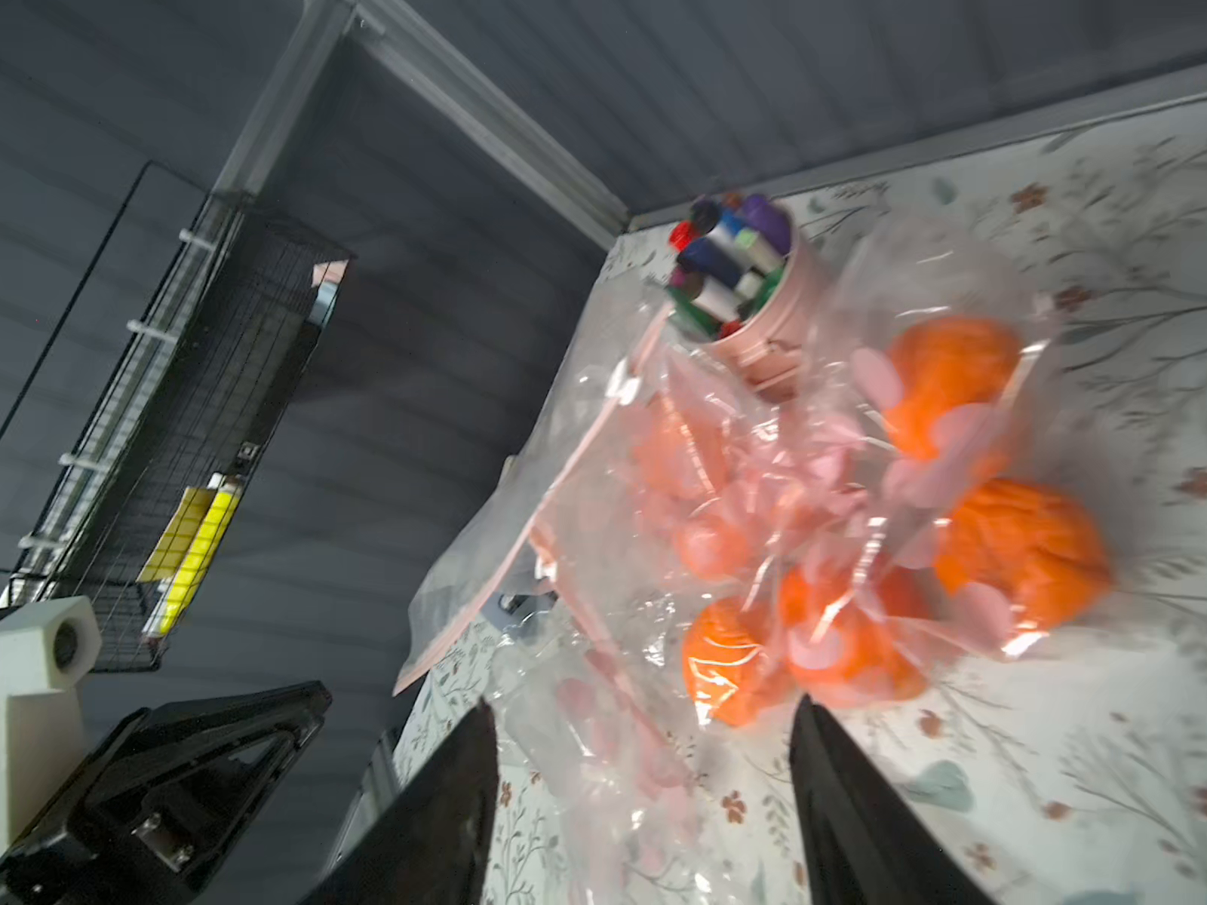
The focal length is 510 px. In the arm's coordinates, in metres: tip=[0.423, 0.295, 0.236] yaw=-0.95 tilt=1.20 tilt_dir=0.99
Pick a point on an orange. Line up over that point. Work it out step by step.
Orange: pixel (1018, 541)
Going straight down, the gripper lands at: (988, 783)
Gap right in the picture ≈ 0.050 m
Gap up in the picture ≈ 0.077 m
Picture right, in the arm's axes = (cos(yaw), sin(yaw)) = (cos(-0.95), sin(-0.95)) = (0.582, -0.813)
Picture up, in the arm's axes = (-sin(yaw), cos(yaw)) = (0.813, 0.582)
Move = gap right * picture right + gap up * picture up = 0.050 * (0.582, -0.813) + 0.077 * (0.813, 0.582) = (0.092, 0.004) m
Target = tip + move = (0.423, 0.295) + (0.092, 0.004) = (0.515, 0.299) m
Length of the move = sqrt(0.092^2 + 0.004^2) = 0.092 m
Lined up already (within 0.02 m)? 0.092 >= 0.02, so no
